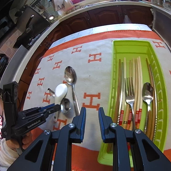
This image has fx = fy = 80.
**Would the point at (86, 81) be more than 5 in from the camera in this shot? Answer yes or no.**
Yes.

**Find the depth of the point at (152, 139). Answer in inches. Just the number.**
3.6

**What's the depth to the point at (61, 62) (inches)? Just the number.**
13.2

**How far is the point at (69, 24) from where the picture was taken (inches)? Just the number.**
30.8

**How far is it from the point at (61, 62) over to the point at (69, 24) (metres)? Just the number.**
0.803

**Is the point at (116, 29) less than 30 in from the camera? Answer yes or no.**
Yes.

